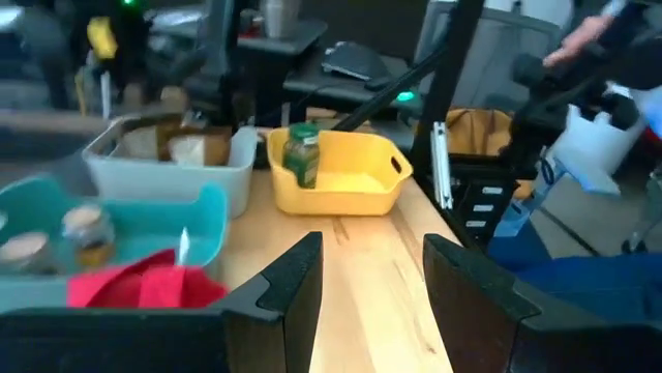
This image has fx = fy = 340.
1. does pixel (x=209, y=296) sit further than 590 mm away from the lens
A. Yes
B. No
B. No
2. Ranking pixel (x=90, y=165) and pixel (x=307, y=141) by distance from the camera, which comes out farther?
A. pixel (x=90, y=165)
B. pixel (x=307, y=141)
B. pixel (x=307, y=141)
3. Which one is closer to the lens, pixel (x=5, y=94) or pixel (x=119, y=234), in this image?
A. pixel (x=119, y=234)
B. pixel (x=5, y=94)
A. pixel (x=119, y=234)
4. what depth is pixel (x=613, y=279) at
A. 688 mm
B. 375 mm
A. 688 mm
5. Compute the depth of pixel (x=276, y=252) in camera coordinates.
A. 416 mm
B. 207 mm
A. 416 mm
